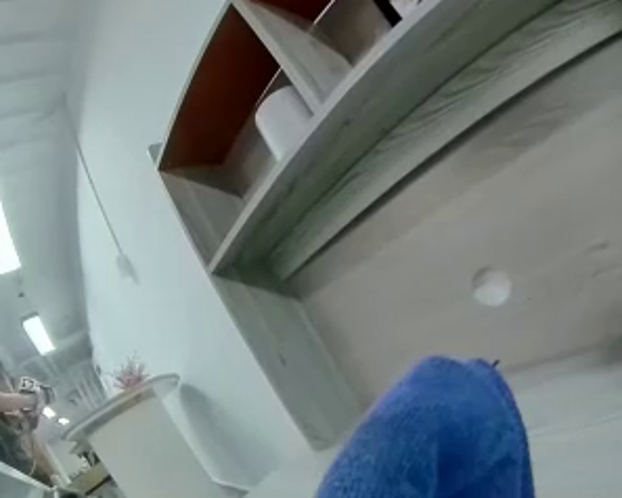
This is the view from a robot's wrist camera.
pixel (241, 178) z-depth = 61.4 cm
the cloth at (415, 450) depth from viewpoint = 6.9 cm
pixel (551, 379) distance from viewpoint = 25.1 cm
depth at pixel (558, 93) = 26.6 cm
depth of pixel (428, 352) = 41.4 cm
camera range gap pixel (153, 304) over pixel (367, 453) = 127.7 cm
measured depth of pixel (84, 224) = 197.0 cm
